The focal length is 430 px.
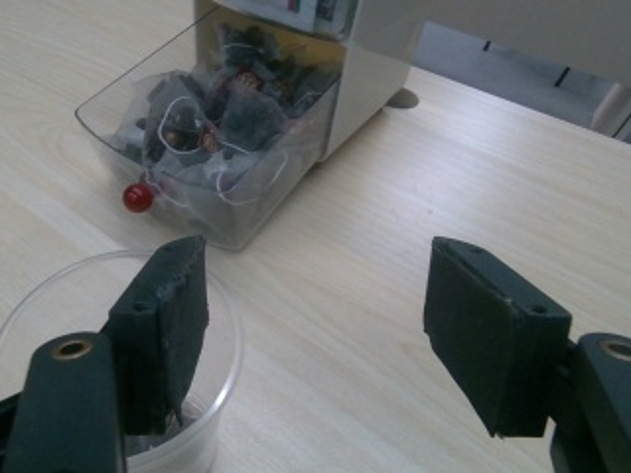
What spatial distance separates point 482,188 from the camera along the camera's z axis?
35.8 centimetres

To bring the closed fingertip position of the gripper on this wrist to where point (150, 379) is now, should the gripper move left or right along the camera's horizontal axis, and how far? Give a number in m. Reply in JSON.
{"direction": "left", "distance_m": 0.026}

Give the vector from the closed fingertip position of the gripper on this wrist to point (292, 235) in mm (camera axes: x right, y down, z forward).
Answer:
(-14, -7, 176)

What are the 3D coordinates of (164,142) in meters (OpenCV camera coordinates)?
(-0.086, -0.054, 0.238)

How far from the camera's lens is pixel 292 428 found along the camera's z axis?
0.20m

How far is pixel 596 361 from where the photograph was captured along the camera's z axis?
66 mm

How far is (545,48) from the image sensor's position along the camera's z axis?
149.4cm

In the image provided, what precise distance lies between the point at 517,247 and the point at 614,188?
14.1 centimetres

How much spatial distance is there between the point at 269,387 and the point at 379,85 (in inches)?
9.84

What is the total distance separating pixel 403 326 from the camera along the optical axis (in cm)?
25.4

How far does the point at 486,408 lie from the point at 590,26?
1.70 m

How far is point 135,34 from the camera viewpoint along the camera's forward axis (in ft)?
1.51

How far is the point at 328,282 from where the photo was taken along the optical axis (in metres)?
0.27

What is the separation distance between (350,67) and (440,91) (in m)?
0.22

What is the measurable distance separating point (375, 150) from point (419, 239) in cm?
10.2

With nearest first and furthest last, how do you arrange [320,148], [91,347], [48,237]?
[91,347] < [48,237] < [320,148]

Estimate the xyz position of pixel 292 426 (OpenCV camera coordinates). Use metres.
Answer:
(-0.011, 0.091, 0.205)

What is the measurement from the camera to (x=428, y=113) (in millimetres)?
429

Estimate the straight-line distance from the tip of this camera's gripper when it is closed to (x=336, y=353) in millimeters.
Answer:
136

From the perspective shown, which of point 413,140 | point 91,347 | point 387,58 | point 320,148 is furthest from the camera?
point 413,140

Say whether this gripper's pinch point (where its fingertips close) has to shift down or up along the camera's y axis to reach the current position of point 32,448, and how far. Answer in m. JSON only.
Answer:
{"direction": "down", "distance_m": 0.017}

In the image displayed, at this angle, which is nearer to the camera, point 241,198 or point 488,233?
point 241,198

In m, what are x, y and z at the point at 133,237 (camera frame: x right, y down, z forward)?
(-0.117, 0.001, 0.266)

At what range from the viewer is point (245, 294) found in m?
0.25

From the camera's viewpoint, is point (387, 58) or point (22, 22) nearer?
point (387, 58)

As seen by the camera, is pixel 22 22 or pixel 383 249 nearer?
pixel 383 249

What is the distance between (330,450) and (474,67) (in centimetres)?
227.0
